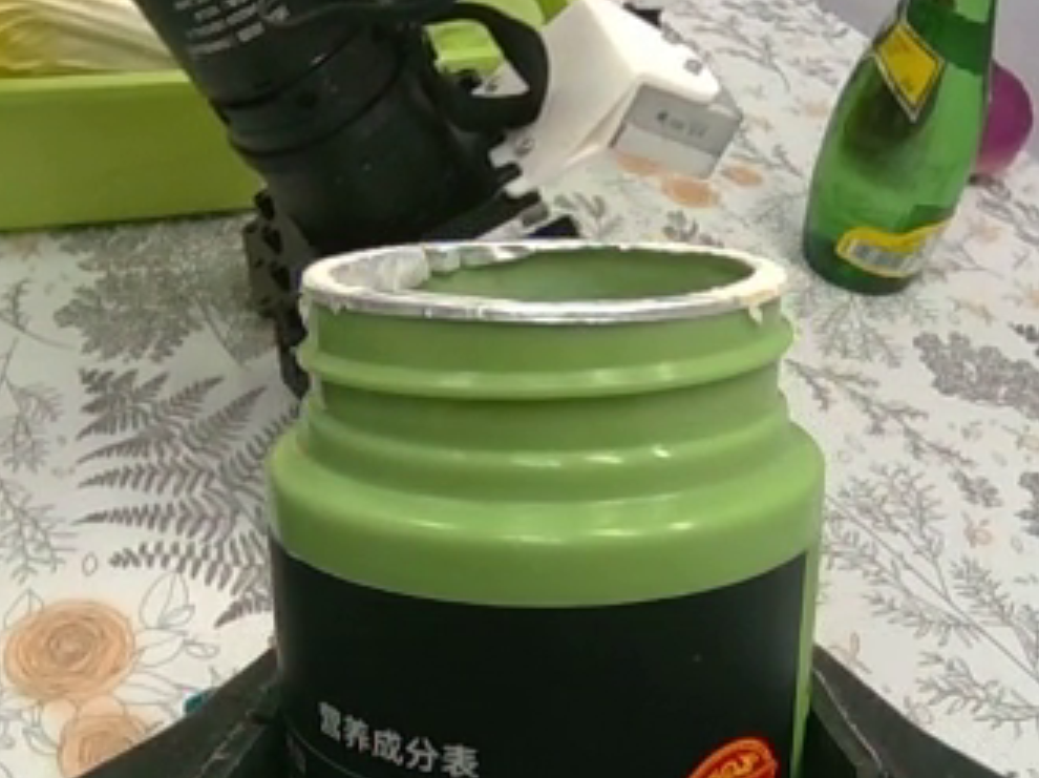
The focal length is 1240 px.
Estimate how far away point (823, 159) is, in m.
0.58
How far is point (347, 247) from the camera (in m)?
0.37
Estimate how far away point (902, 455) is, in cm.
50.9
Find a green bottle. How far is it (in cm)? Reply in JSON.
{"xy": [908, 124], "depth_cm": 53.0}
